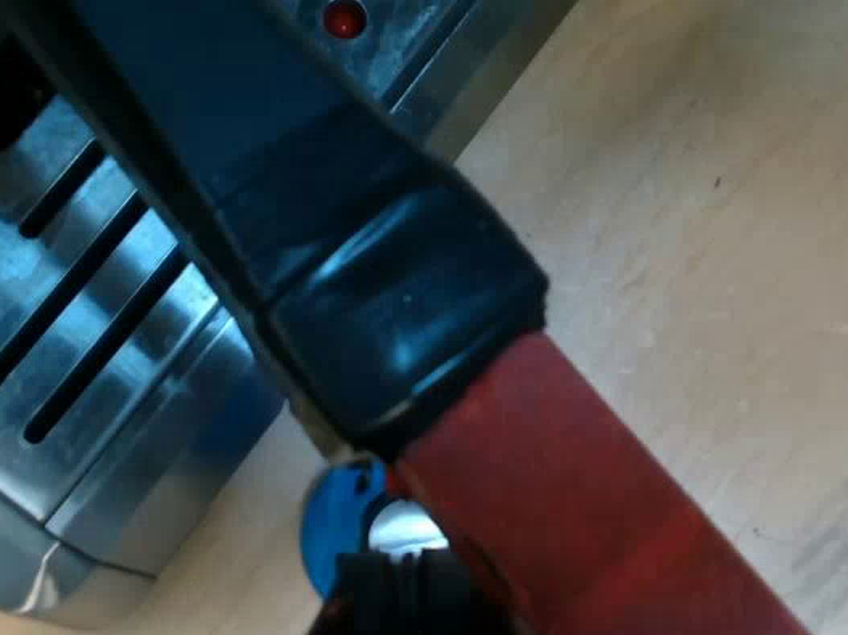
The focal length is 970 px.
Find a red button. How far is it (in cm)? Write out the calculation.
Position in the image: (345, 15)
Edges: (322, 18), (366, 18)
Size in pixels = 366 − 322 = 44 px
Physical size ≈ 1.1 cm
Distance from the camera = focal length × physical size / size in pixels = 970 × 1.1 / 44 = 24.2 cm
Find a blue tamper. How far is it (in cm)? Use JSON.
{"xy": [338, 520], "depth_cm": 25.9}
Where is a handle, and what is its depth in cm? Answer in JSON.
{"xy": [382, 293], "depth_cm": 9.3}
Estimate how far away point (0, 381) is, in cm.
22.1
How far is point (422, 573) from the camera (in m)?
0.105
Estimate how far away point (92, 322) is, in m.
0.225
